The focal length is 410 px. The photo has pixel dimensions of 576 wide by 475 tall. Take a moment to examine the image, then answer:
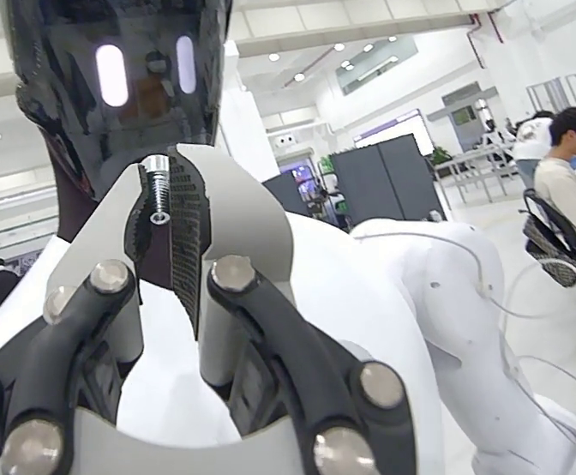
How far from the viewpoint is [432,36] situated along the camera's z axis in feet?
20.96

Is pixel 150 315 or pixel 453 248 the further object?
pixel 453 248

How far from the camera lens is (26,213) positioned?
5222mm

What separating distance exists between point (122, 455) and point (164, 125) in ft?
0.79

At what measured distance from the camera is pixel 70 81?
0.22 m

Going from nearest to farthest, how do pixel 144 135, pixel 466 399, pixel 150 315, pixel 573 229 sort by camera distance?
pixel 150 315, pixel 144 135, pixel 466 399, pixel 573 229

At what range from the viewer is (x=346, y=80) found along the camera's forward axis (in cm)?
649.2

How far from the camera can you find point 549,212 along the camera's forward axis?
2.04 metres

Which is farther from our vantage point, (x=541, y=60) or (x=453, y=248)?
(x=541, y=60)

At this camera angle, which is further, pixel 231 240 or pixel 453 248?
pixel 453 248

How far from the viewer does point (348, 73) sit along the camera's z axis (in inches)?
254.89

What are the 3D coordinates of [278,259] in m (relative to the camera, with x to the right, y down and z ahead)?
(-0.003, 0.005, 0.100)

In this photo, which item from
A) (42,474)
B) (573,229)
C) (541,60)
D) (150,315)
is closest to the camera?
(42,474)

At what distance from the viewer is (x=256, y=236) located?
100 millimetres

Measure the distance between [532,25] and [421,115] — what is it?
6.030 ft

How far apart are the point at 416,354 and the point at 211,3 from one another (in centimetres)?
25.7

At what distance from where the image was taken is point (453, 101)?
6.21 m

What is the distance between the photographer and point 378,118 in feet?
20.96

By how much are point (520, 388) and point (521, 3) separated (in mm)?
7045

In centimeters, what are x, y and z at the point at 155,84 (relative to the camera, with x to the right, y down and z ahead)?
(-8.6, -9.7, 24.6)

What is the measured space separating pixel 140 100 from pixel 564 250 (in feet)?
7.31

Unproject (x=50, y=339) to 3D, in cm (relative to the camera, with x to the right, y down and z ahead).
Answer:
(-4.3, 1.9, 7.0)

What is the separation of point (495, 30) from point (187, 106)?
7297mm
